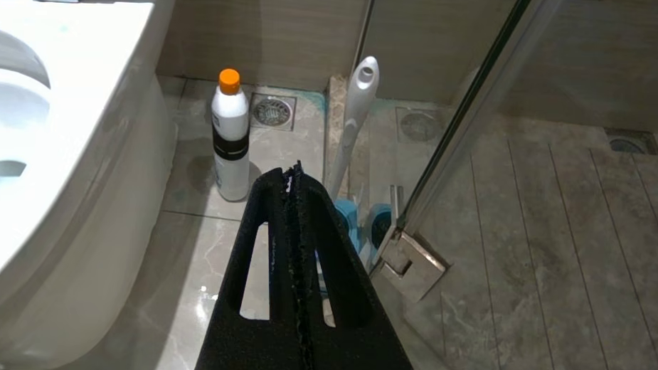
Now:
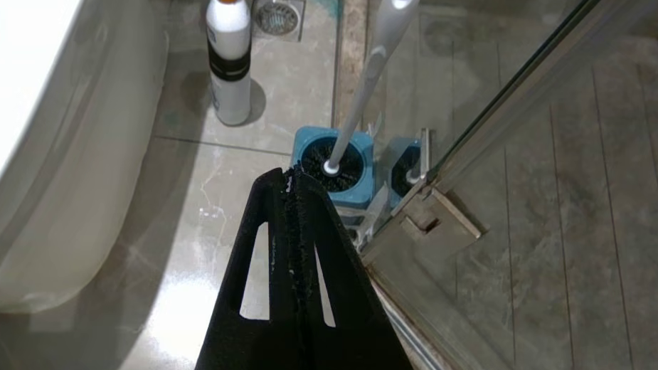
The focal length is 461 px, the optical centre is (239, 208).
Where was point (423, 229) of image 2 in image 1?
[400, 272]
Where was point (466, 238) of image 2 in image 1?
[433, 274]
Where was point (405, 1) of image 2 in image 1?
[367, 84]
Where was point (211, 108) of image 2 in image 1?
[214, 186]
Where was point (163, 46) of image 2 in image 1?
[173, 135]
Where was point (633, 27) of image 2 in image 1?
[512, 91]
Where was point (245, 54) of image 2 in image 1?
[245, 137]
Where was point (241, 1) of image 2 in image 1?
[241, 93]
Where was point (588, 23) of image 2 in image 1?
[485, 90]
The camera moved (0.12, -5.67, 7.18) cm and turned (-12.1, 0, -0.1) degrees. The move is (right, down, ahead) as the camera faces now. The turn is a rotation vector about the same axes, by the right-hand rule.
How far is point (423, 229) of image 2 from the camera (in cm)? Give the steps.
In image 1: (400, 272)
Lens distortion: small
With the camera's turn undone = (400, 272) rotated by (12.1, 0, 0.1) degrees = (399, 174)
Disparity in y = 174 − 229 = -55 px
Pixels from centre = 174 − 208 = -34 px
Depth = (focal length × move down − pixels from centre × move ahead) ÷ disparity = (461 × (-5.67) − (-34) × 7.18) ÷ (-55) = (-2613.87 − (-244.12)) ÷ (-55) = -2369.75 ÷ (-55) = 43.1 cm
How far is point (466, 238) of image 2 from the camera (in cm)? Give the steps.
In image 1: (433, 274)
Lens distortion: small
With the camera's turn undone = (433, 274) rotated by (12.1, 0, 0.1) degrees = (431, 176)
Disparity in y = 176 − 238 = -62 px
Pixels from centre = 176 − 208 = -32 px
Depth = (focal length × move down − pixels from centre × move ahead) ÷ disparity = (461 × (-5.67) − (-32) × 7.18) ÷ (-62) = (-2613.87 − (-229.76)) ÷ (-62) = -2384.11 ÷ (-62) = 38.5 cm
